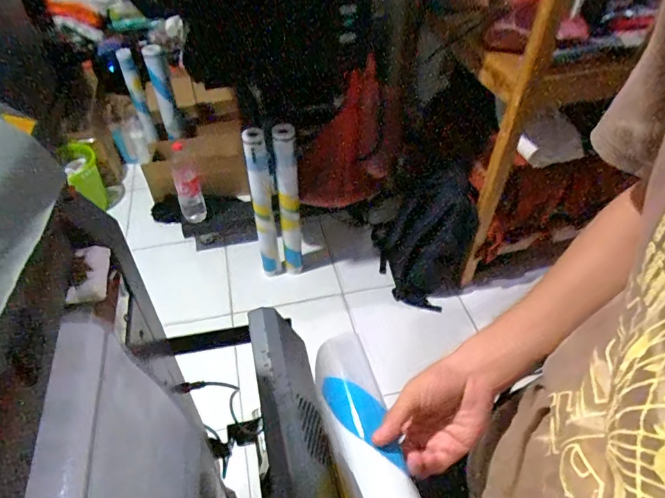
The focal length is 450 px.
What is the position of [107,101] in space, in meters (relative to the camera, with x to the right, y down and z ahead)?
(-0.894, -0.585, 1.740)

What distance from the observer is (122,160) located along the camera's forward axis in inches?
73.29

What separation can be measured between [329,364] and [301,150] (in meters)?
0.91

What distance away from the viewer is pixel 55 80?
154.3 cm

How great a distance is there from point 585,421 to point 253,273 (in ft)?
4.47

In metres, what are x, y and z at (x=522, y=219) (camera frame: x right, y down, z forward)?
(0.595, -0.093, 1.458)

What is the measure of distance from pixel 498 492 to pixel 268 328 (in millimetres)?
334

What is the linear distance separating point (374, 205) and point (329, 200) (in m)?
0.23

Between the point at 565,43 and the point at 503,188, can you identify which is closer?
the point at 565,43

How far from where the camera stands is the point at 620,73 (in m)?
1.25

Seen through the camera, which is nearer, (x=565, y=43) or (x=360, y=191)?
(x=565, y=43)

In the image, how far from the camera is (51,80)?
5.231 feet

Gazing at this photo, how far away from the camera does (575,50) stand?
3.882 feet

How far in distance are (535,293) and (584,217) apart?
3.985 feet

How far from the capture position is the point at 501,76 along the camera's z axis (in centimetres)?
121.2

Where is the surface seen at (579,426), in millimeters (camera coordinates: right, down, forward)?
(174, 125, 330)

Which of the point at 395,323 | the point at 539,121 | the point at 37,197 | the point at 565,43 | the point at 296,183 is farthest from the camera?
the point at 395,323

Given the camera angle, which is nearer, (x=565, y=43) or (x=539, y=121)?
(x=565, y=43)

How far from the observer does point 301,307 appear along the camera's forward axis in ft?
5.05

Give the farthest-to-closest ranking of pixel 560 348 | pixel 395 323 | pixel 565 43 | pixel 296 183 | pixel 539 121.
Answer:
1. pixel 395 323
2. pixel 296 183
3. pixel 539 121
4. pixel 565 43
5. pixel 560 348

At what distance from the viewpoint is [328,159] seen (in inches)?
55.62

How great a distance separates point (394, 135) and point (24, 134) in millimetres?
1186

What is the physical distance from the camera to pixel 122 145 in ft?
6.07
